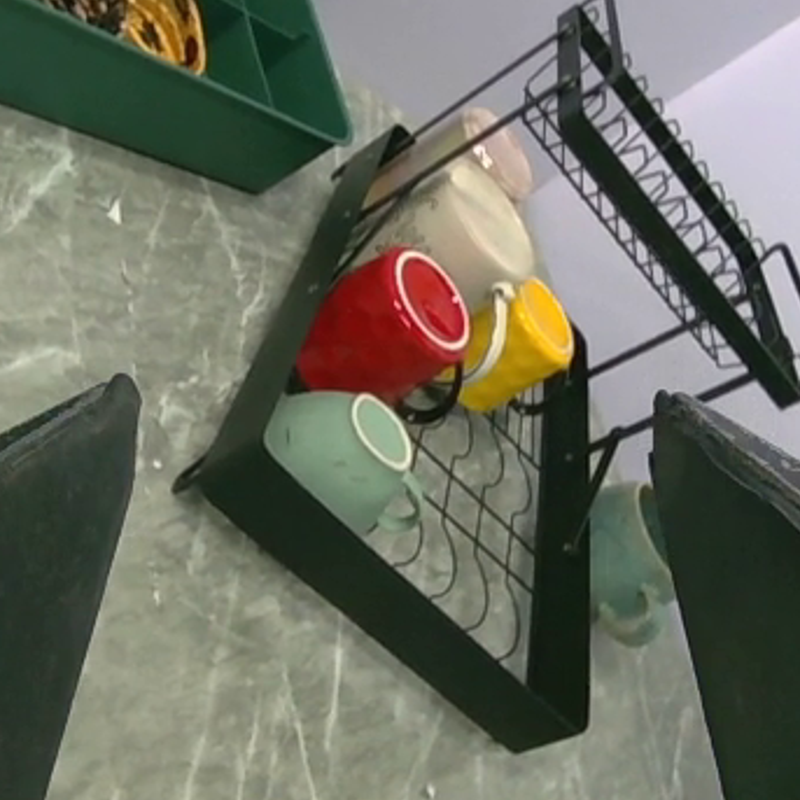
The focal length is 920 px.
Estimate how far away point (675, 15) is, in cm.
95.5
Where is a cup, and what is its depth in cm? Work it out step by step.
Location: (630, 567)
Edges: (628, 483), (634, 644)
Span in the image = sqrt((634 - 628)^2 + (644 - 483)^2) = 161 px
Real span ≈ 12.6 cm
Depth = focal length * real span / span in the image = 920 * 12.6 / 161 = 72.0 cm
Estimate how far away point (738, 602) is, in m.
0.107
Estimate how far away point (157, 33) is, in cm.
59.0
